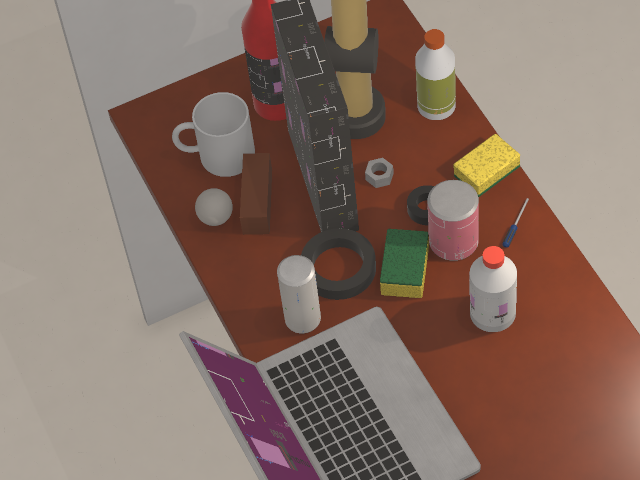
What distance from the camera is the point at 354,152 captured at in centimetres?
286.9

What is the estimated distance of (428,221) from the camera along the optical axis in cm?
270.9

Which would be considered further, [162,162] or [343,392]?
[162,162]

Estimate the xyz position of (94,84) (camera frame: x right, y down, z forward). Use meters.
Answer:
(-0.378, -0.260, 3.086)

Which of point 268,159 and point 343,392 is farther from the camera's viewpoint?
point 268,159

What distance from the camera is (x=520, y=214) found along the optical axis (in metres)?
2.77

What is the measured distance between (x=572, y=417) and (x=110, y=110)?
906mm

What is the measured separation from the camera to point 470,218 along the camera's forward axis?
266.3 cm

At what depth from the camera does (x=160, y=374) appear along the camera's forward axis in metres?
3.63

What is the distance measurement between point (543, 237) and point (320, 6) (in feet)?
2.25

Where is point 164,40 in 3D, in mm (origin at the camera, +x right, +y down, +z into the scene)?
(-260, -334, 3083)

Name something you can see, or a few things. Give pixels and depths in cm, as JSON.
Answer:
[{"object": "nut", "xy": [379, 178], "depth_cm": 281.2}, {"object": "ball", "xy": [213, 207], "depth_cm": 276.5}]

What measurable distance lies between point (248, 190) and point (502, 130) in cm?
124.3

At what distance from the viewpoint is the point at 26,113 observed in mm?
4034

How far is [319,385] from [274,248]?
0.26 meters

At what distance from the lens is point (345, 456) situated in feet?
8.39

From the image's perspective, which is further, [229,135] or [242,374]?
[229,135]

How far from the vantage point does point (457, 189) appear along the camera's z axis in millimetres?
2679
